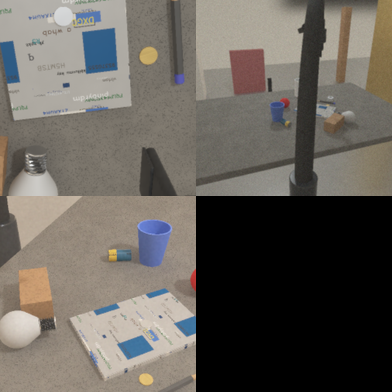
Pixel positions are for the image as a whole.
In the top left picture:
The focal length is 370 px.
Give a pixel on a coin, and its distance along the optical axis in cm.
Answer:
[63, 16], 38.5 cm

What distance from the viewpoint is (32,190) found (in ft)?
1.342

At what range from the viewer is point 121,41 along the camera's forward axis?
15.92 inches

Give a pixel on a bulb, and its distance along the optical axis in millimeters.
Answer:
(33,186), 410 millimeters

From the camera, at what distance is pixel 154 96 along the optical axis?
442 mm

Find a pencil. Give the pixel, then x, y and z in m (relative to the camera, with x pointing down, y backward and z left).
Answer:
(177, 35), at (-0.067, -0.410, -0.084)

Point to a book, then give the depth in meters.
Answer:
(30, 2), 0.378 meters

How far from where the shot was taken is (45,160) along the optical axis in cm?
41.9
